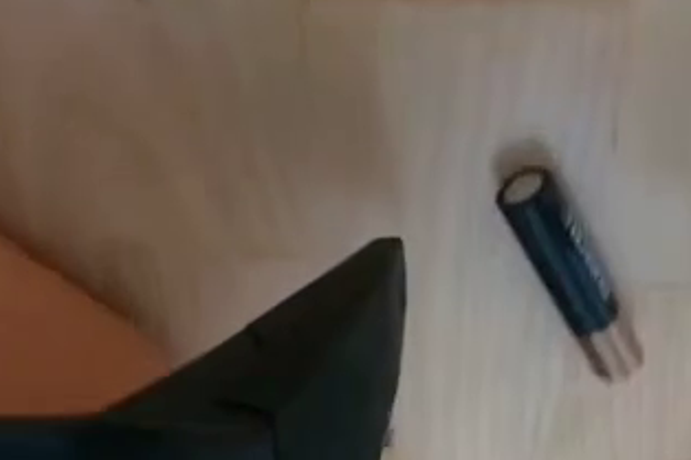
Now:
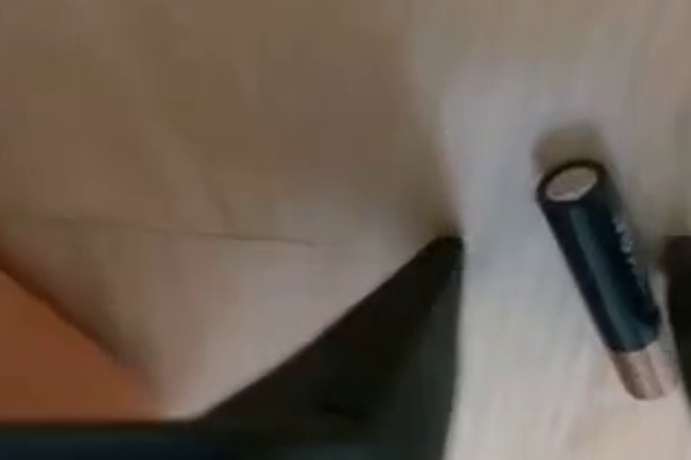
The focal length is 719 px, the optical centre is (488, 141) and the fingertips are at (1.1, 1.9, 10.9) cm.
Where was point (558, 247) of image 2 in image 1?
[520, 238]
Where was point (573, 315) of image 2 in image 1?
[539, 297]
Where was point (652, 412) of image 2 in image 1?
[622, 393]
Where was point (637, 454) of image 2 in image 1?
[612, 436]
